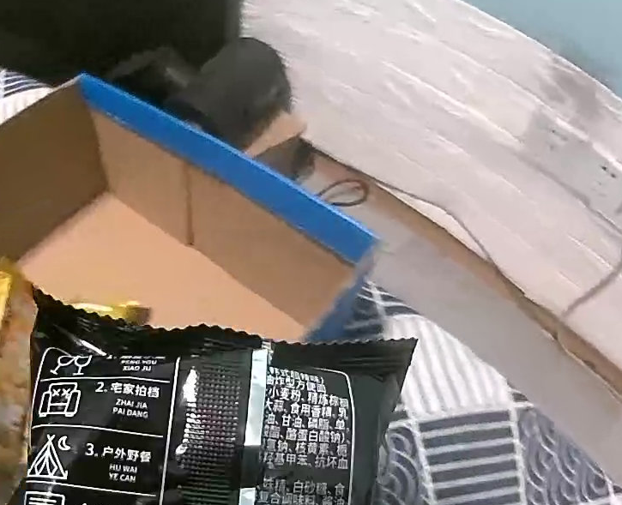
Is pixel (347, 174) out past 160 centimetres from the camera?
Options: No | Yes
No
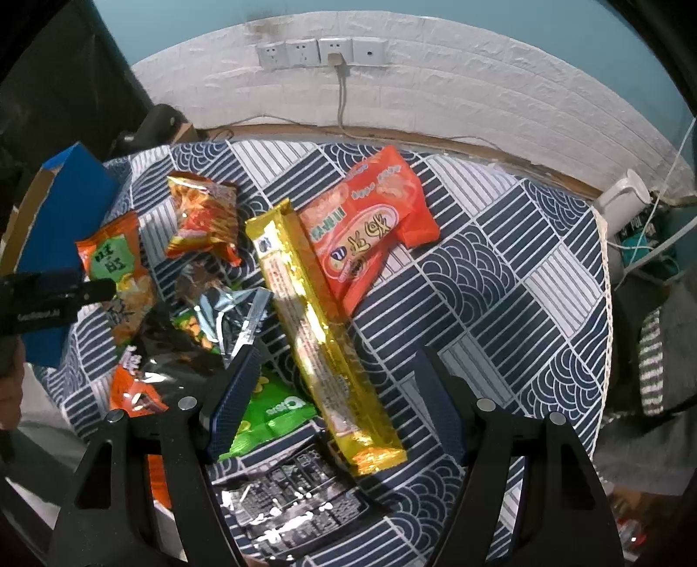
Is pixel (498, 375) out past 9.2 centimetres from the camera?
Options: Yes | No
Yes
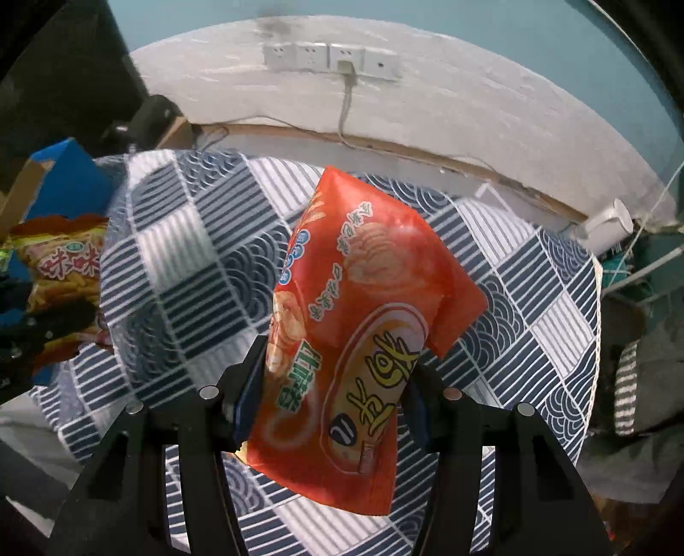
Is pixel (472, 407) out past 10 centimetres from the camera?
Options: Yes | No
No
